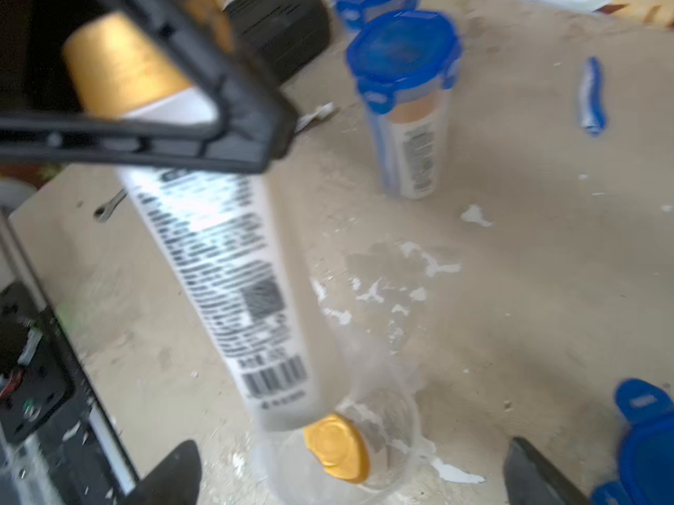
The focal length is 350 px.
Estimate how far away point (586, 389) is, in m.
0.27
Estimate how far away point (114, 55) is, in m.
0.08
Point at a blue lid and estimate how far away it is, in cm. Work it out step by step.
Location: (406, 48)
Edges: (353, 76), (456, 35)
Size in the image = sqrt((456 - 353)^2 + (76 - 35)^2) = 111 px
True size: about 8.1 cm
Depth = focal length * true size / size in the image = 350 * 8.1 / 111 = 25.5 cm
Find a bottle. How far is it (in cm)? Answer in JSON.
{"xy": [214, 216], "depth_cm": 9.5}
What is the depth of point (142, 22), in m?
0.07
